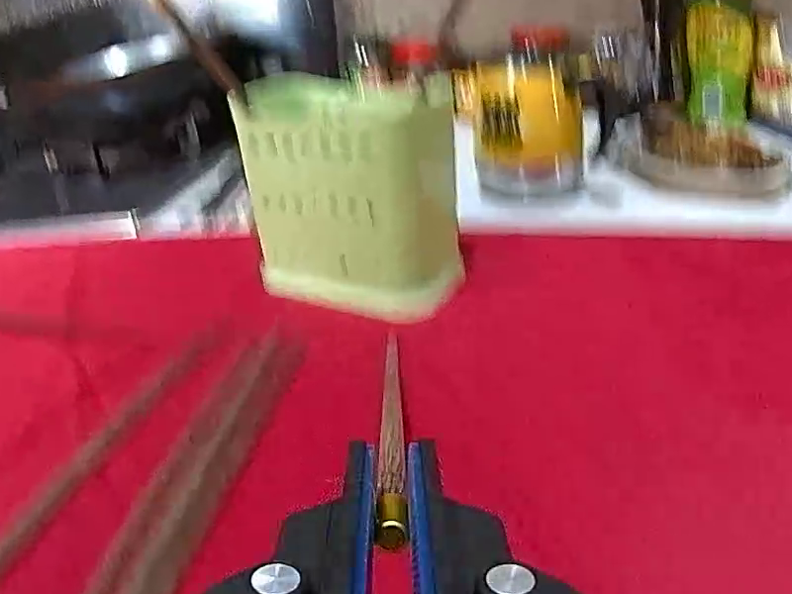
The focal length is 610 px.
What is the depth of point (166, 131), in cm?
75.3
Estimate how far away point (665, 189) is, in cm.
54.5
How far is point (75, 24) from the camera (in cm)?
88.6
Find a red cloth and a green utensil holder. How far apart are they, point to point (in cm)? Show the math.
Red cloth: at (735, 430), depth ≈ 26.8 cm
Green utensil holder: at (349, 170), depth ≈ 36.1 cm
Difference across the image ≈ 24.5 cm
Depth difference = 36.1 - 26.8 = 9.3 cm
Total distance = sqrt(difference across the image^2 + depth difference^2) = sqrt(24.5^2 + 9.3^2) = 26.2 cm
